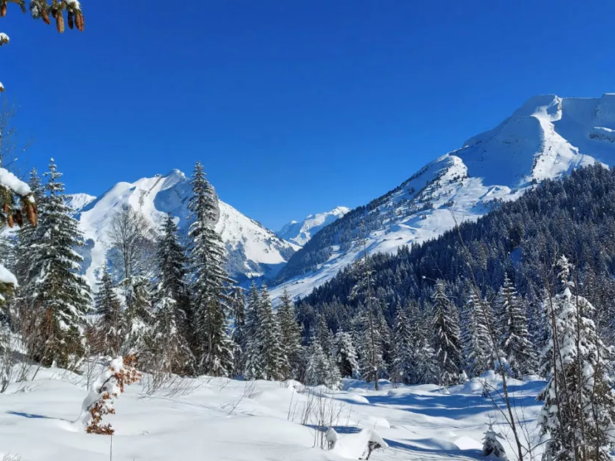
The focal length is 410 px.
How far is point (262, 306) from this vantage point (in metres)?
29.9

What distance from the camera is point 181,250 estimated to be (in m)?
22.5

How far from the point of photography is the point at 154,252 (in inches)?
921

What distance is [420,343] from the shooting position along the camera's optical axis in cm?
4097

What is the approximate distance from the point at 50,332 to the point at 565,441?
53.5 feet

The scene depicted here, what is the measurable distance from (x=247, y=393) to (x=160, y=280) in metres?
15.0

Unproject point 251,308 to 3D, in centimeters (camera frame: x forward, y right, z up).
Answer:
(3183, -431, -603)

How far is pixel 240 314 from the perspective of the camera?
86.6 ft

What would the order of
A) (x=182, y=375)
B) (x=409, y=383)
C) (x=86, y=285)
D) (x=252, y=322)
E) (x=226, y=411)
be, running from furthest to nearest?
1. (x=409, y=383)
2. (x=252, y=322)
3. (x=86, y=285)
4. (x=182, y=375)
5. (x=226, y=411)

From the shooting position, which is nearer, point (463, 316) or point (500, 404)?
point (500, 404)

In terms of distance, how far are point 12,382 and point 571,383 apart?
9.12m

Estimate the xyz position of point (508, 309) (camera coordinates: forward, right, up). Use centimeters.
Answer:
(3251, 1627, -634)

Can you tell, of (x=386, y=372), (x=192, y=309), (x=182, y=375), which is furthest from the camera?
(x=386, y=372)

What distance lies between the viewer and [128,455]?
3164mm

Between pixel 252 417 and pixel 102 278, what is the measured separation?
2549 centimetres

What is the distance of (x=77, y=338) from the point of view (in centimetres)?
1705

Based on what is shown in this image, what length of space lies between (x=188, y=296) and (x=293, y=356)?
18654 millimetres

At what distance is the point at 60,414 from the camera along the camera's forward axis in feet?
14.7

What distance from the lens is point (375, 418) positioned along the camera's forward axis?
27.4 ft

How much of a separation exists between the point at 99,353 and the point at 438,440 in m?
15.4

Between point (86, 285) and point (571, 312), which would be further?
point (86, 285)

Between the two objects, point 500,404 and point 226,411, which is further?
point 500,404

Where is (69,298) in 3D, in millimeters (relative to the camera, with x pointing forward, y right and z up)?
(17222, -9861, -2792)
